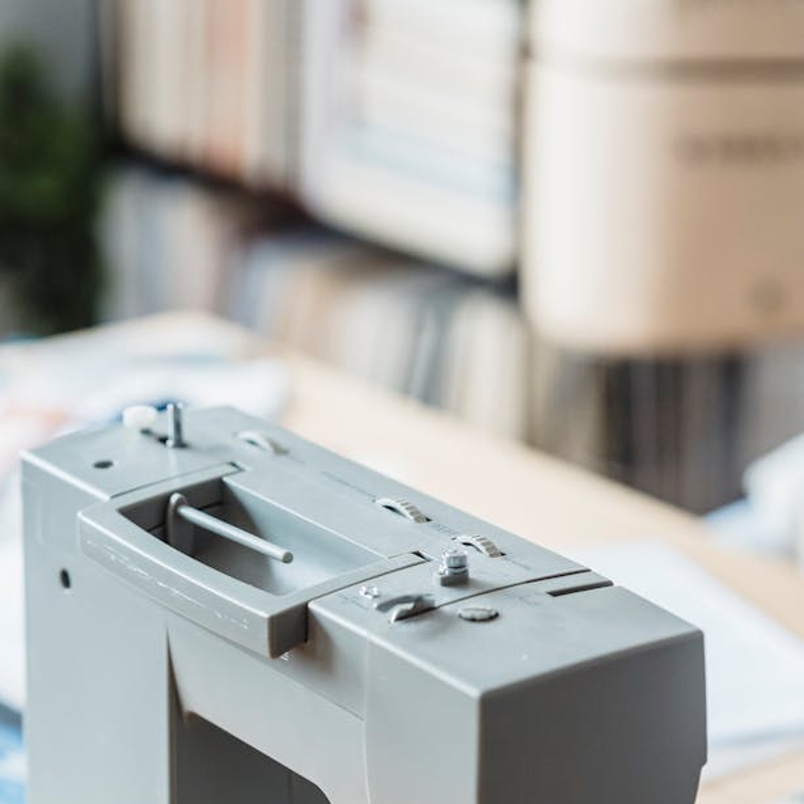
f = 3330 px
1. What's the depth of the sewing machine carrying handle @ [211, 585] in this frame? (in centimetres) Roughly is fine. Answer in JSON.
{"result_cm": 125}
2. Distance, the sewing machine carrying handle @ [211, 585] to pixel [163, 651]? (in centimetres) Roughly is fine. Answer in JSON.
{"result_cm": 6}
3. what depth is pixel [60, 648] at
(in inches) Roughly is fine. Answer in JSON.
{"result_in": 54}
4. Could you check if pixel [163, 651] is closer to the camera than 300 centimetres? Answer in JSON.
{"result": true}
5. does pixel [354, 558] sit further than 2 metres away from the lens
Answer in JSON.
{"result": false}
